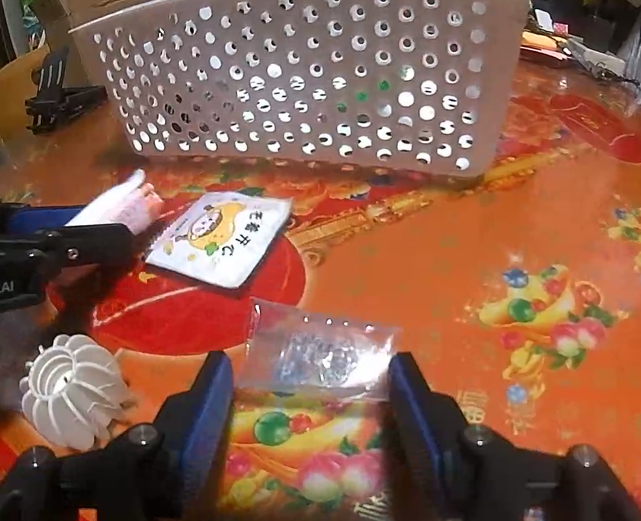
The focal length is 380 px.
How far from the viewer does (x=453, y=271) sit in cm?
17.5

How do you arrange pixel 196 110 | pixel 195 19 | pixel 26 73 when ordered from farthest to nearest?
pixel 26 73, pixel 196 110, pixel 195 19

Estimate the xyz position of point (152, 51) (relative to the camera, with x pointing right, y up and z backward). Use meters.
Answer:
(-0.101, 0.128, -0.190)

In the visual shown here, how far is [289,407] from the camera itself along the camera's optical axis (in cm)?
13.3

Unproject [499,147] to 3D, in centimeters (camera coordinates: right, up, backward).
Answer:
(13.7, 8.6, -26.0)

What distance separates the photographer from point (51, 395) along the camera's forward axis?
9.8cm

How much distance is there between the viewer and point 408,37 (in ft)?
0.51

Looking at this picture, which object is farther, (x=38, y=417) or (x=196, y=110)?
(x=196, y=110)

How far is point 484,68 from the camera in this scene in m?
0.16

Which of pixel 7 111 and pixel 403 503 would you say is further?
pixel 7 111

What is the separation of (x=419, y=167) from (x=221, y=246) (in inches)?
4.79

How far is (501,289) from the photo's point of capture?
0.17 metres

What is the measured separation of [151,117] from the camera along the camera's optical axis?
233 mm

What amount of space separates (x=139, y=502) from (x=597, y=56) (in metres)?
0.79

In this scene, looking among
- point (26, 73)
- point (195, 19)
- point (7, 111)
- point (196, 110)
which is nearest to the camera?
point (195, 19)

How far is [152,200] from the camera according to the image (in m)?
0.19

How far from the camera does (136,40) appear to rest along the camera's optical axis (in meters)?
0.18

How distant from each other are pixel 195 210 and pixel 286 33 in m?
0.11

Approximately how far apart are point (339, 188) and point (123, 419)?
174mm

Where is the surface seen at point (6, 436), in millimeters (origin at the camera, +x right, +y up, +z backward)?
(-145, -82, -117)

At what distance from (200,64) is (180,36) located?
0.070 ft

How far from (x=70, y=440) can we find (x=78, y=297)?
0.10m

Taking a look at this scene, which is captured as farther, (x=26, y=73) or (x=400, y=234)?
(x=26, y=73)
